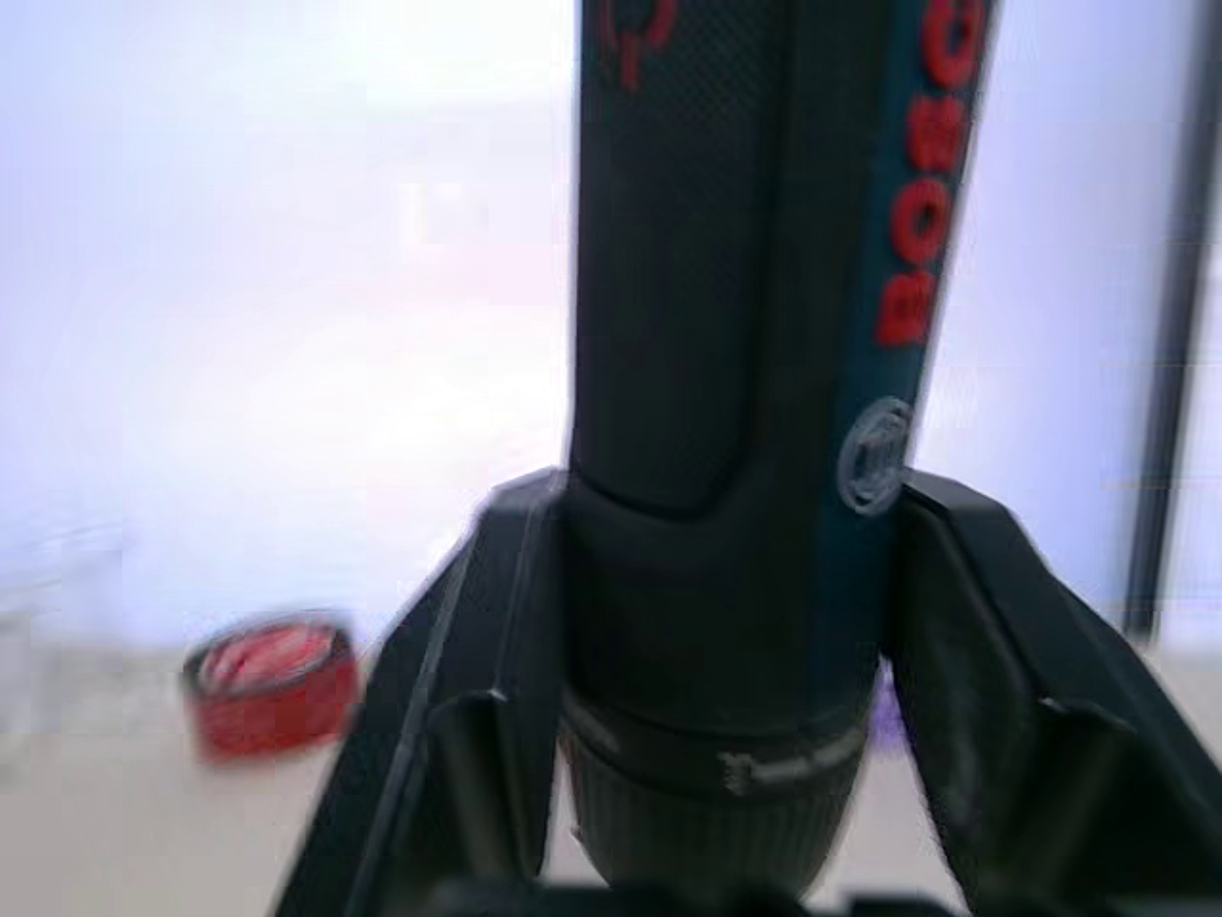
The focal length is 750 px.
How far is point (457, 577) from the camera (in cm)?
7.2
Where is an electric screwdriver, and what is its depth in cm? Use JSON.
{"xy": [774, 144], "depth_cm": 5.9}
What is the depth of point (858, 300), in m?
0.063
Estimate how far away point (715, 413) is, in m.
0.066
